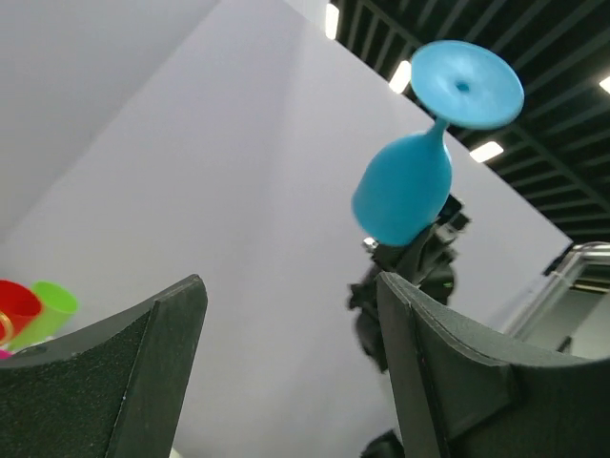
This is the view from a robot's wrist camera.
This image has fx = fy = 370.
- distance camera to the surface at [572, 96]: 213.4 cm.
- farther of the surface at [508, 158] and the surface at [457, 265]: The surface at [508, 158].
- distance from camera to the surface at [371, 209]: 37.0 cm.
- measured distance the surface at [272, 93] to the surface at [572, 96]: 209.9 cm.
- the surface at [42, 253] camera depth: 87.7 cm.
- camera depth of the surface at [272, 93]: 86.9 cm.
- 3D dist the surface at [457, 265] to the surface at [508, 158]: 251.1 cm.
